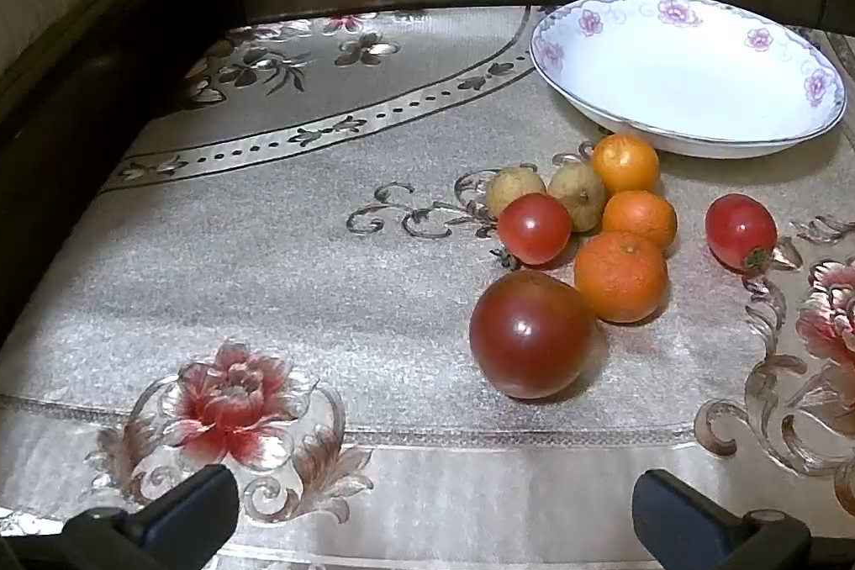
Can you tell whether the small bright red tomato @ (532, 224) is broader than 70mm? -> no
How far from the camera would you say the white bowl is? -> 339mm
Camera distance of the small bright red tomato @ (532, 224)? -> 243mm
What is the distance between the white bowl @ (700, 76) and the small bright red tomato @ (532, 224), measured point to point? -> 193mm
